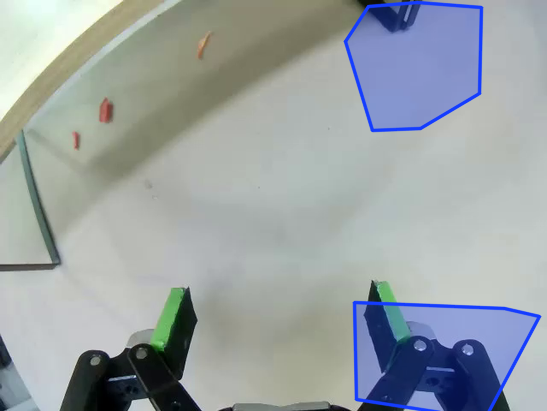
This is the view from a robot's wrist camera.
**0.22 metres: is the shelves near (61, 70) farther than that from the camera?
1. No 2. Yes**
1. No

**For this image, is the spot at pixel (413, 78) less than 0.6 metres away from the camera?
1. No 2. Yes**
2. Yes

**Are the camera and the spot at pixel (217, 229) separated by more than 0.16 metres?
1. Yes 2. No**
1. Yes

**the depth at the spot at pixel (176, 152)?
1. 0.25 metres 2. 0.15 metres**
1. 0.25 metres

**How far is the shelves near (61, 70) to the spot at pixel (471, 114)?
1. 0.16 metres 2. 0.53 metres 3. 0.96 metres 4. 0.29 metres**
4. 0.29 metres

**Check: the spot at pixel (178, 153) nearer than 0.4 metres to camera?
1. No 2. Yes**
2. Yes

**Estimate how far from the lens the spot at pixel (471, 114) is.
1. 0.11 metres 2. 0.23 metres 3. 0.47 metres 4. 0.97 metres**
2. 0.23 metres

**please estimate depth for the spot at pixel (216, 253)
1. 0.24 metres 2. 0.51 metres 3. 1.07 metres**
1. 0.24 metres

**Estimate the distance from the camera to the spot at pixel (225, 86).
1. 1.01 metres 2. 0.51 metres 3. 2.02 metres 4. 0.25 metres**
4. 0.25 metres

